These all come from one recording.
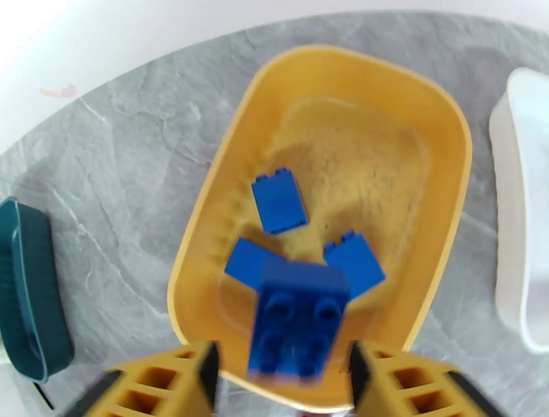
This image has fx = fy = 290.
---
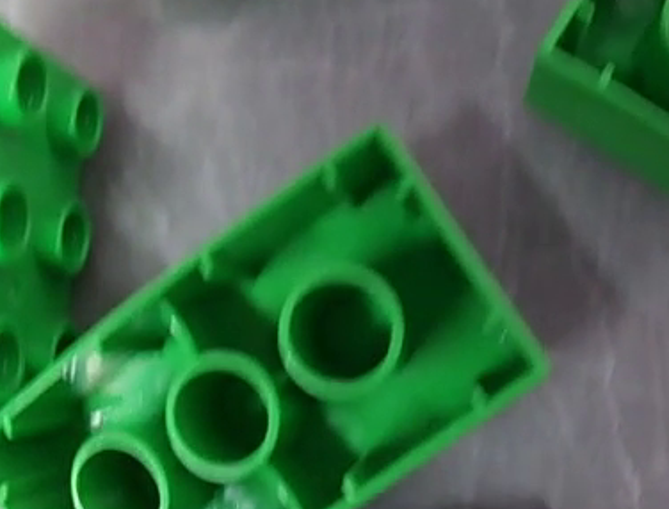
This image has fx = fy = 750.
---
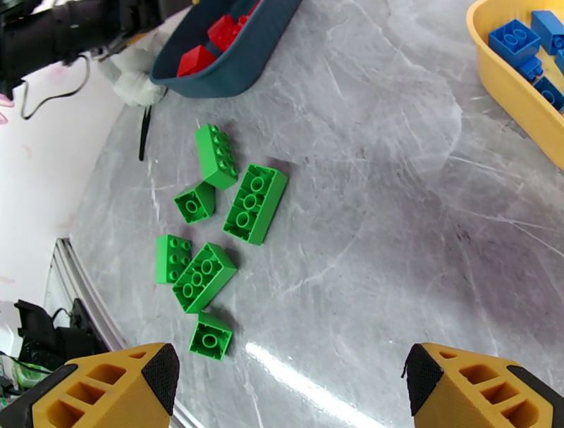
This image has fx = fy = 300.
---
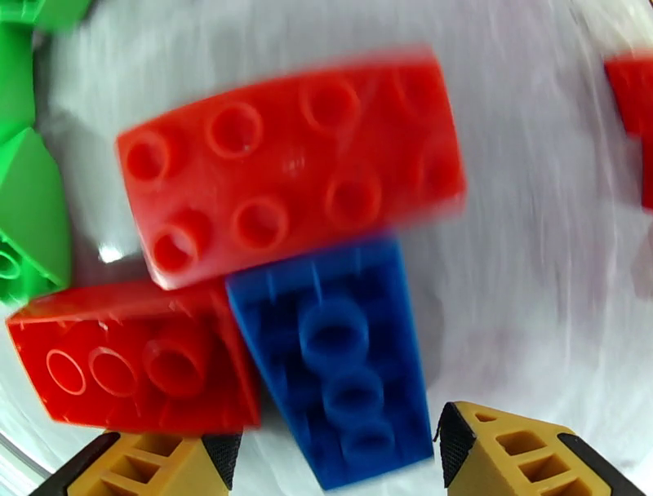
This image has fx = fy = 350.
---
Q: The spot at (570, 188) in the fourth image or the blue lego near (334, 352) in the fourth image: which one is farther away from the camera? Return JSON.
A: {"value": "spot at (570, 188) in the fourth image"}
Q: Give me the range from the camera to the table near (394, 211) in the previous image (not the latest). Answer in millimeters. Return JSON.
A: {"value_mm": 213}
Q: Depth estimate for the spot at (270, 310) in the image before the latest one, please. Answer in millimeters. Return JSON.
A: {"value_mm": 239}
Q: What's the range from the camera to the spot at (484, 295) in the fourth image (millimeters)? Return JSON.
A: {"value_mm": 93}
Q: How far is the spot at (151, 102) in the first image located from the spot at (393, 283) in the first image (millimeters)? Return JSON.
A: {"value_mm": 303}
